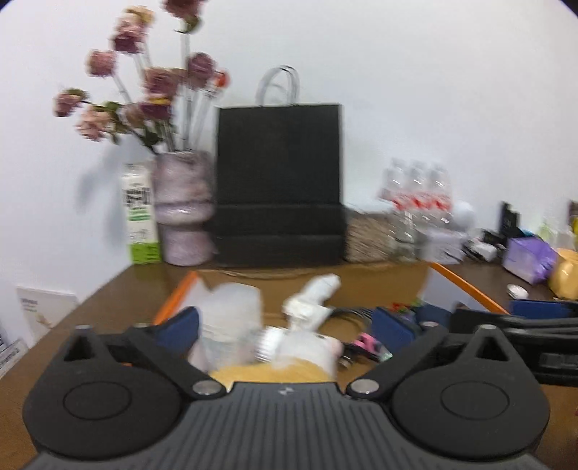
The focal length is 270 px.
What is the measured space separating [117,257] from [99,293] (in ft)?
0.970

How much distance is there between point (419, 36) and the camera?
0.511 meters

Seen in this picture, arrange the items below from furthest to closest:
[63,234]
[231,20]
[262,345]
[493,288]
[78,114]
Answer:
[63,234] → [78,114] → [231,20] → [493,288] → [262,345]

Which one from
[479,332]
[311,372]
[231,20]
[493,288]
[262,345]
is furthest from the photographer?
[231,20]

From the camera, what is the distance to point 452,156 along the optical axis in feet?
1.977

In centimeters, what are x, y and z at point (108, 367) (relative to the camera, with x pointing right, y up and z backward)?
(-5.0, -3.5, -5.7)

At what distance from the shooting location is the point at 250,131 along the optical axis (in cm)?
49.4

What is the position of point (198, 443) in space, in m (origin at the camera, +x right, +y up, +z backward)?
(-0.017, -0.039, -0.039)

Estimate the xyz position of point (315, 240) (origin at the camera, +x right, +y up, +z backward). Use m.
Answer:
(0.056, 0.001, -0.535)

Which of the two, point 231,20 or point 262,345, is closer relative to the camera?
point 262,345

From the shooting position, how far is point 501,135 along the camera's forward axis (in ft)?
1.904

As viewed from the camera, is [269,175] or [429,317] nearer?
[429,317]

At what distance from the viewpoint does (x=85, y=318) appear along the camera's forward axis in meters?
0.319

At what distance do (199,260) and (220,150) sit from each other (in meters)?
0.236

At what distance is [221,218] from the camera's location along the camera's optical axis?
0.527 metres

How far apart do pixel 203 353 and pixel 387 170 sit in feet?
1.893

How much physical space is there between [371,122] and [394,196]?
0.189m

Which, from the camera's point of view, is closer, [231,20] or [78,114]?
[231,20]

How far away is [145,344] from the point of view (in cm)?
7.6

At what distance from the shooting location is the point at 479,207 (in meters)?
0.640

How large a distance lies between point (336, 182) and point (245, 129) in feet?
0.673

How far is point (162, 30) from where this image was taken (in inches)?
19.65

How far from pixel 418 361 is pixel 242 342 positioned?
0.180 metres
